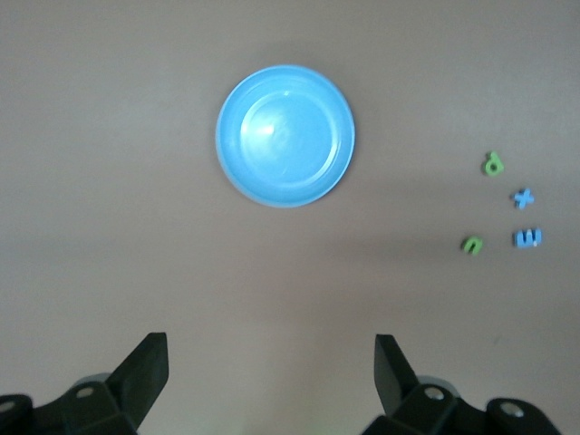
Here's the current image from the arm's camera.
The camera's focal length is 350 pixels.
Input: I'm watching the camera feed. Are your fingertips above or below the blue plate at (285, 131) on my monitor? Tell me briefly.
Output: The fingertips appear below the blue plate at (285, 131) in the image.
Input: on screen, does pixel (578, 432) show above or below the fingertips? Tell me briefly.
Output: Pixel (578, 432) appears below the fingertips in the photo.
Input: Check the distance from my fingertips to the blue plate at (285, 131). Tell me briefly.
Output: About 0.406 meters.
